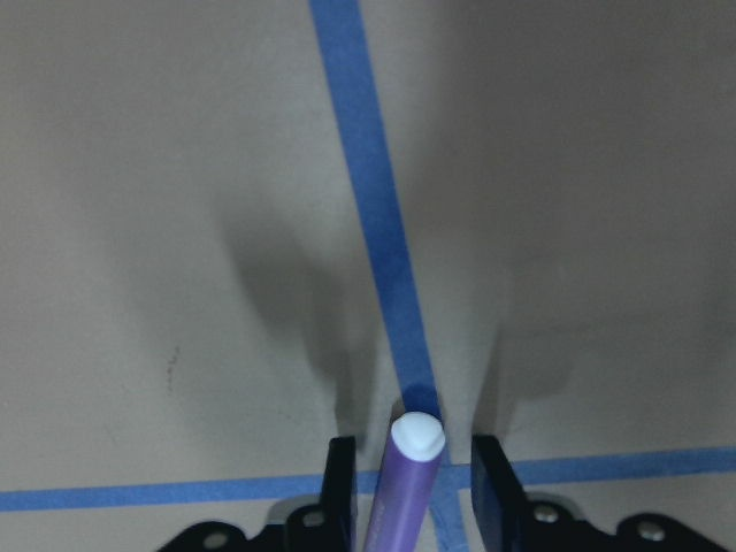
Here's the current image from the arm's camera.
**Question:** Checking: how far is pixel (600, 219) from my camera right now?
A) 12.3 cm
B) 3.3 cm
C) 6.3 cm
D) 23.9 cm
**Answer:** A

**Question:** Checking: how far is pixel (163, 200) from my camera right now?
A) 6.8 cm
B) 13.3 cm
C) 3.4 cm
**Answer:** B

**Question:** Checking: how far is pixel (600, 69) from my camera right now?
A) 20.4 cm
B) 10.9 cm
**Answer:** B

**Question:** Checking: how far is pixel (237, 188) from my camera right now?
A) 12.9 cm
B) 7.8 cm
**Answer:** A

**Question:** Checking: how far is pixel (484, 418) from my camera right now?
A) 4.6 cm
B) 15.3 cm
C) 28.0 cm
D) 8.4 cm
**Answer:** B

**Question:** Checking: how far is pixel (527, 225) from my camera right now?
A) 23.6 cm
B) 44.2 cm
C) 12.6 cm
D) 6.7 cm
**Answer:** C

